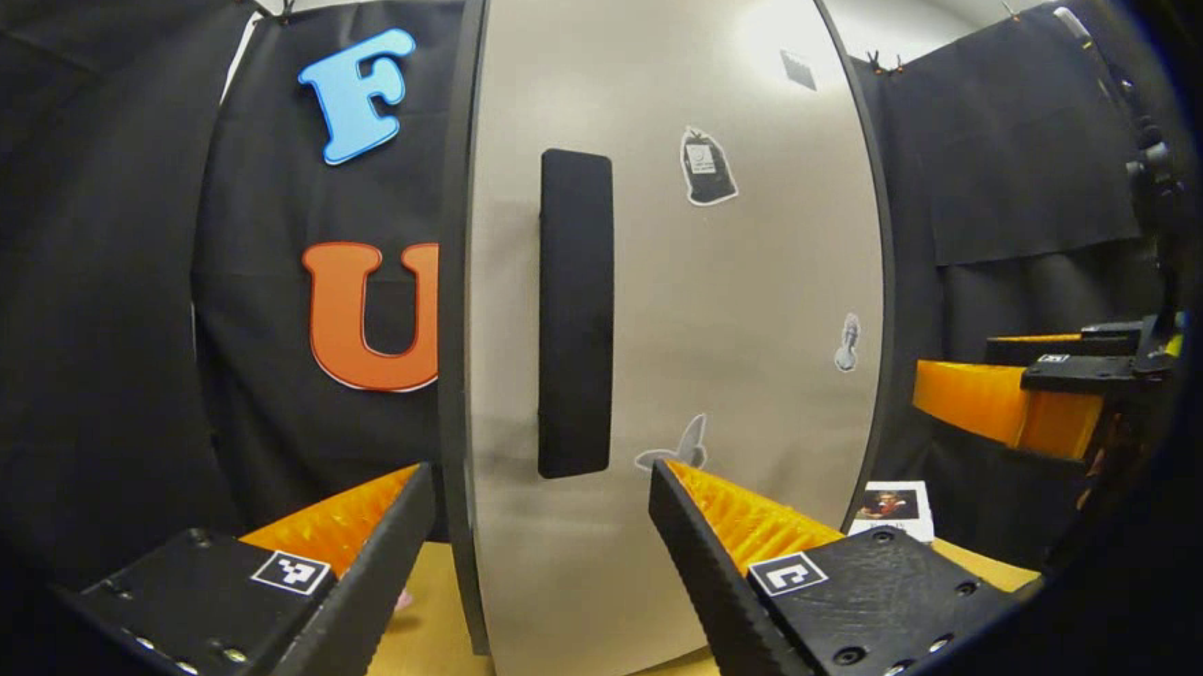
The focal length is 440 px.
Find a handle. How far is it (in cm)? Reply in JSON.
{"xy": [575, 304], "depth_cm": 24.6}
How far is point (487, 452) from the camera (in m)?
0.235
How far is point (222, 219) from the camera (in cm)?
63.0
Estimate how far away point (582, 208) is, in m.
0.250
